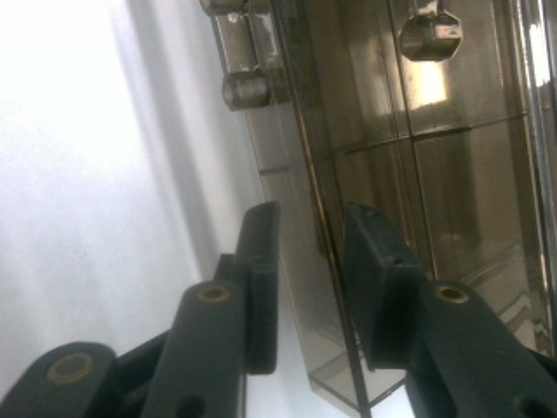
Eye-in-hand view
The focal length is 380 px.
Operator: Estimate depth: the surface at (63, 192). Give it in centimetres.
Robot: ~13.0 centimetres
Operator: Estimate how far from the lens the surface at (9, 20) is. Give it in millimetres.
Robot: ~121 millimetres
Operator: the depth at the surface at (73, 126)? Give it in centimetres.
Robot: ~13.1 centimetres
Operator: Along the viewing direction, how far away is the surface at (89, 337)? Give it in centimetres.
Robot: ~13.5 centimetres
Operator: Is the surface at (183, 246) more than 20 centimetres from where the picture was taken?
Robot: No
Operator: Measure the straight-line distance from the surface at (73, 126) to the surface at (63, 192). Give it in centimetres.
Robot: ~2.3 centimetres
